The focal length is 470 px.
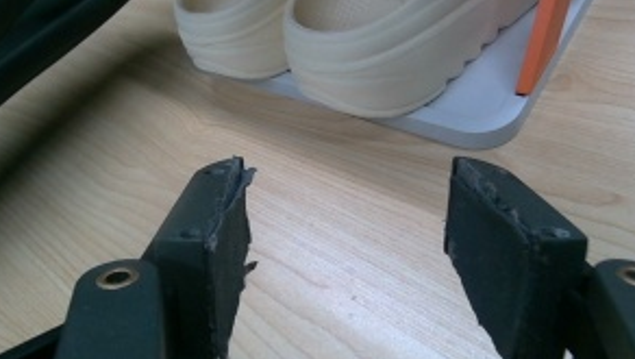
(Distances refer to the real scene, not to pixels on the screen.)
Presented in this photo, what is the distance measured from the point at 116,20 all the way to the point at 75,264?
26.4cm

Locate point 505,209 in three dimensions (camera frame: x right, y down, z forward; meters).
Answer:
(0.033, 0.005, 0.083)

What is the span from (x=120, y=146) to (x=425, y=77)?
20.4 cm

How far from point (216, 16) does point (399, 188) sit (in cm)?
13.8

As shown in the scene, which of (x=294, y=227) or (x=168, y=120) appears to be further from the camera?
(x=168, y=120)

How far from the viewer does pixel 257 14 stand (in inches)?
10.31

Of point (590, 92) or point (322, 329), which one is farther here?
point (590, 92)

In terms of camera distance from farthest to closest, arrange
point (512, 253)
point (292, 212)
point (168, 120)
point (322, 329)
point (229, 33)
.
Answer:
point (168, 120), point (229, 33), point (292, 212), point (322, 329), point (512, 253)

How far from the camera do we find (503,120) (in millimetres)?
223

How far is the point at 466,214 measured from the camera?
9.7 cm

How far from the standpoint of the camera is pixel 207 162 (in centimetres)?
28.0

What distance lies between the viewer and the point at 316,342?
0.644 feet

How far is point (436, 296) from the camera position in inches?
7.62

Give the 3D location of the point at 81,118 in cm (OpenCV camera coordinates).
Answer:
(-17.6, -4.6, 34.8)

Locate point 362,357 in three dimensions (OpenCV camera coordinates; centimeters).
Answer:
(1.7, 7.0, 18.7)

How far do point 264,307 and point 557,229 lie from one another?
6.24 inches

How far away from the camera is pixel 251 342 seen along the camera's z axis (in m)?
0.20

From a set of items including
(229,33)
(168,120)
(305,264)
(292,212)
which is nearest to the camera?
(305,264)

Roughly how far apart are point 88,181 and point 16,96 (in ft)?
0.53

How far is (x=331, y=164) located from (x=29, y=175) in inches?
8.67

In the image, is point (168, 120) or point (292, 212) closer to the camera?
point (292, 212)

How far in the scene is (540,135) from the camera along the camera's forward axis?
22.7 cm

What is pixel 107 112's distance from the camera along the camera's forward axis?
0.34 metres
